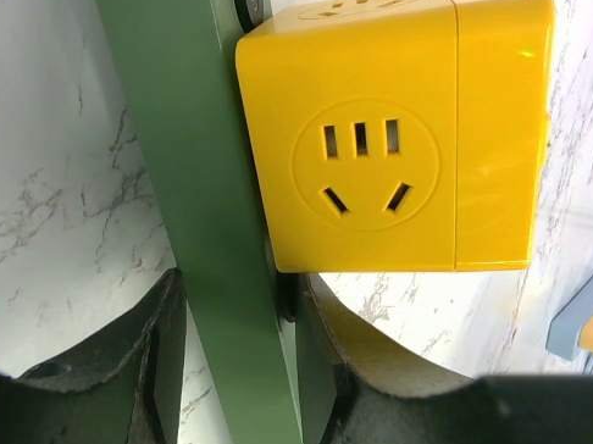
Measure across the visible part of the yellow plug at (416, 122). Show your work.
Actual size ≈ 5.8 cm
Endpoints: (248, 124), (546, 121)
Size in pixels = sqrt((546 - 248)^2 + (124 - 121)^2) = 298 px
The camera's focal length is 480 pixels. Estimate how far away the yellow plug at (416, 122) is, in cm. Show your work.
Depth = focal length * actual size / size in pixels = 480 * 5.8 / 298 = 9.3 cm
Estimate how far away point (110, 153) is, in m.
0.144
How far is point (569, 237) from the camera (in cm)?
49.2
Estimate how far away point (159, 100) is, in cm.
11.3
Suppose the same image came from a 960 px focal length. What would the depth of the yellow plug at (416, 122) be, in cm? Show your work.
Depth = focal length * actual size / size in pixels = 960 * 5.8 / 298 = 18.7 cm
